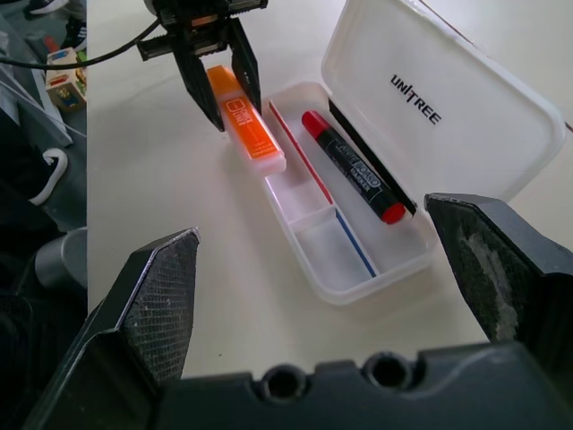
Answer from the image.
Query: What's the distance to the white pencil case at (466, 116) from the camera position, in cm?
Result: Around 21.0cm
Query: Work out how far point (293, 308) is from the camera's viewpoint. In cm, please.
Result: Around 22.7cm
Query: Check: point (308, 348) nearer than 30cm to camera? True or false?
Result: True
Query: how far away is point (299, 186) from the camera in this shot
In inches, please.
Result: Around 10.9in
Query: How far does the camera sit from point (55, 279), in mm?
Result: Around 371mm
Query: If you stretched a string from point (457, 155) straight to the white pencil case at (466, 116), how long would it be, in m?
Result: Around 0.024m
